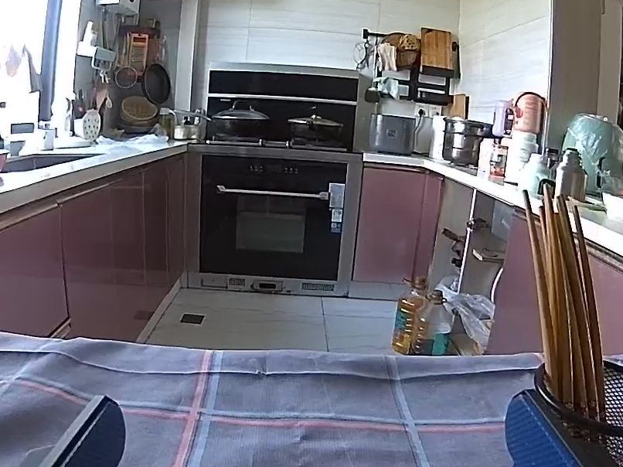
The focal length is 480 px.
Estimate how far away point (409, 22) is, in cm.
272.7
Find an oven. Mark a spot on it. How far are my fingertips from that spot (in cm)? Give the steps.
Where the fingertips would meet: at (313, 387), depth ≈ 13.1 cm
Oven: at (273, 221), depth ≈ 250.0 cm
Ahead = object depth − fingertip depth = 250.0 − 13.1 = 236.9 cm
Right of the fingertips ≈ -21.5 cm
Down from the fingertips ≈ -25.3 cm
Straight-line distance = √(ahead² + right² + down²) = √(236.9² + (-21.5)² + (-25.3)²) = 239.2 cm
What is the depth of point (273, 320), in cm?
228.4
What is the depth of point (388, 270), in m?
2.600
